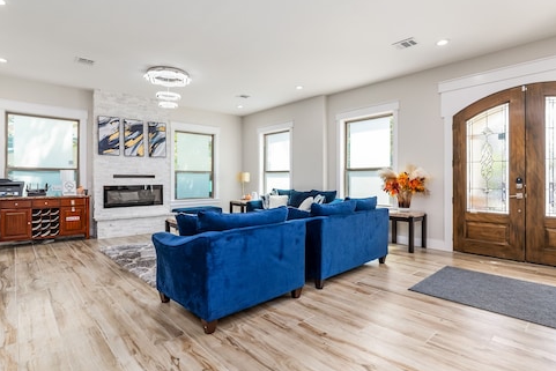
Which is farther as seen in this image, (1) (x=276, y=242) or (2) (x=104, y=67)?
(2) (x=104, y=67)

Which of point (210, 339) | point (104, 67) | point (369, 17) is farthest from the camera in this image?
point (104, 67)

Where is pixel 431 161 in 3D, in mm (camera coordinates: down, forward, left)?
(-410, 4985, -2522)

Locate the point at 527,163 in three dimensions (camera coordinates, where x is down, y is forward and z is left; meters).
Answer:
(-0.30, 4.06, -3.33)

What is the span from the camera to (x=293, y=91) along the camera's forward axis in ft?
20.6

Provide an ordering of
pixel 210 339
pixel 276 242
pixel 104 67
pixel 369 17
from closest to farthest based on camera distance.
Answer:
pixel 210 339
pixel 276 242
pixel 369 17
pixel 104 67

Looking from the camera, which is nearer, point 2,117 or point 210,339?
point 210,339

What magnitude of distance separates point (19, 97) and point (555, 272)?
8646 mm

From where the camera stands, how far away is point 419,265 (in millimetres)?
4121

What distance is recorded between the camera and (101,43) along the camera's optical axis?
12.7 ft

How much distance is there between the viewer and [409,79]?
521cm

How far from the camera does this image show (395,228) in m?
5.47

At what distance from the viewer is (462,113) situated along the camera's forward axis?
4.62 meters

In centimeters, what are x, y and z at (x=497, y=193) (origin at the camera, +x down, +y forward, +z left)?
(11, 437, -314)

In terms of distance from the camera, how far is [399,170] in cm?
537

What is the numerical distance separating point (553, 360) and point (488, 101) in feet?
11.7

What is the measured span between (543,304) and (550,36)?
3318 millimetres

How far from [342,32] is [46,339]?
13.6 ft

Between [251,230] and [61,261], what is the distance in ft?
11.2

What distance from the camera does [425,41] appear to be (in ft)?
12.8

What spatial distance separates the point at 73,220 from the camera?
560 centimetres

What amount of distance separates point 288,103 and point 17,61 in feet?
16.4

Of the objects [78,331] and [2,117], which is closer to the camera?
[78,331]
